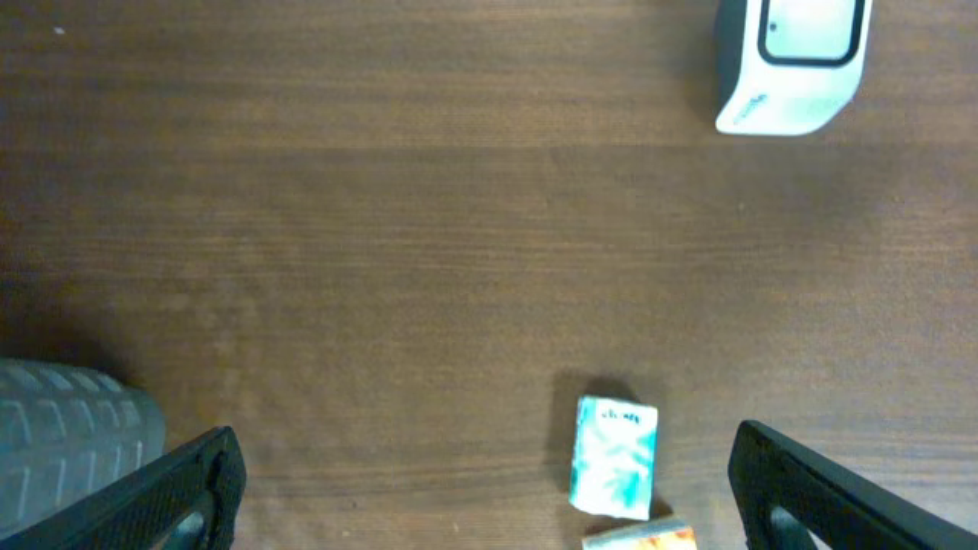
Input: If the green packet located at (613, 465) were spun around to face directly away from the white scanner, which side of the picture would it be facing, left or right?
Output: left
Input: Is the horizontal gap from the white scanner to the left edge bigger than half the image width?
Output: yes
